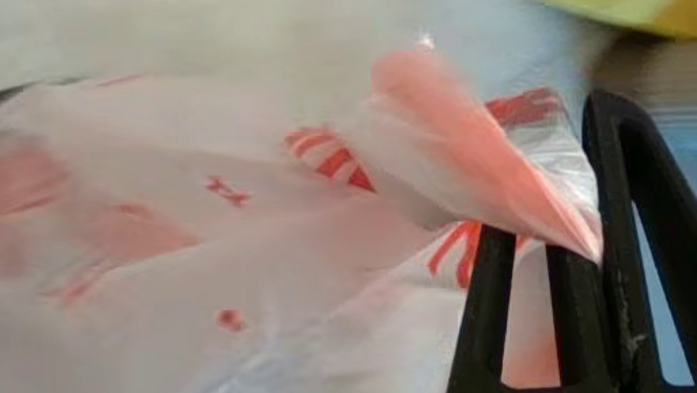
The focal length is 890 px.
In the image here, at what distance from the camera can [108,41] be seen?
733 millimetres

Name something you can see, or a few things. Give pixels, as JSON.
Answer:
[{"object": "white plastic bag", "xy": [174, 268]}]

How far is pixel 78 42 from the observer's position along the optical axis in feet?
2.36

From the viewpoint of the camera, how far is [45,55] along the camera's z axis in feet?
2.31

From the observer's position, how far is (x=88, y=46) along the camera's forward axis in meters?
0.73
